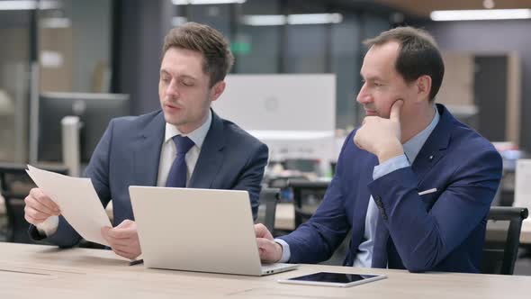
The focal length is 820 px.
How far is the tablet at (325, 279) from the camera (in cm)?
198.6
